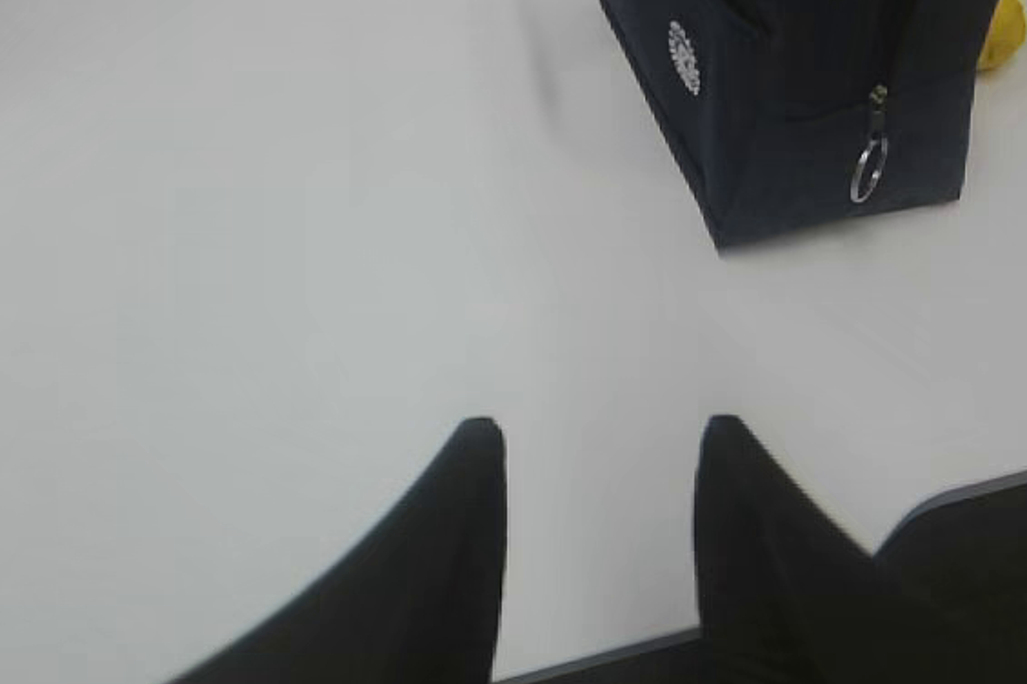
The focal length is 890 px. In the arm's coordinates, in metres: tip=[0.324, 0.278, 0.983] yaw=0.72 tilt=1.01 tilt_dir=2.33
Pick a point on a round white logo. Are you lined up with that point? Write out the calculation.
Round white logo: at (686, 57)
Where the gripper would land, going straight down: below the picture
Gap right in the picture ~ 0.032 m
Gap up in the picture ~ 0.269 m
Picture right, in the arm's axes = (cos(yaw), sin(yaw)) = (cos(0.72), sin(0.72)) = (0.752, 0.659)
Picture up, in the arm's axes = (-sin(yaw), cos(yaw)) = (-0.659, 0.752)
Move = gap right * picture right + gap up * picture up = 0.032 * (0.752, 0.659) + 0.269 * (-0.659, 0.752) = (-0.153, 0.223) m
Goal = tip + move = (0.324, 0.278) + (-0.153, 0.223) = (0.171, 0.501) m
Length of the move = sqrt((-0.153)**2 + 0.223**2) = 0.270 m
Lined up (within 0.02 m)? 0.270 >= 0.02, so no
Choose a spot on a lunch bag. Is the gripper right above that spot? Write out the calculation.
Lunch bag: at (800, 40)
Where the gripper would land, going straight down: below the picture
Gap right in the picture ~ 0.069 m
Gap up in the picture ~ 0.214 m
Picture right, in the arm's axes = (cos(yaw), sin(yaw)) = (cos(0.72), sin(0.72)) = (0.752, 0.659)
Picture up, in the arm's axes = (-sin(yaw), cos(yaw)) = (-0.659, 0.752)
Move = gap right * picture right + gap up * picture up = 0.069 * (0.752, 0.659) + 0.214 * (-0.659, 0.752) = (-0.089, 0.206) m
Goal = tip + move = (0.324, 0.278) + (-0.089, 0.206) = (0.235, 0.484) m
Length of the move = sqrt((-0.089)**2 + 0.206**2) = 0.224 m
Lined up (within 0.02 m)? 0.224 >= 0.02, so no
